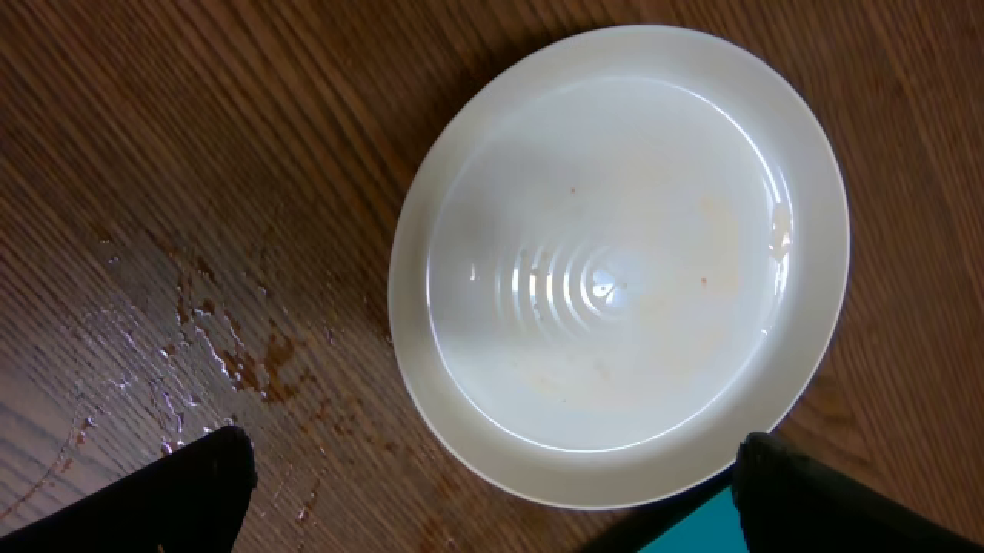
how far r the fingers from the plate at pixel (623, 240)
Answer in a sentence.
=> The distance from the fingertips to the plate is 0.14 m.
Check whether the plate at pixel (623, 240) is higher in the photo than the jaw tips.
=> Yes.
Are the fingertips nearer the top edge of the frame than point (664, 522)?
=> Yes.
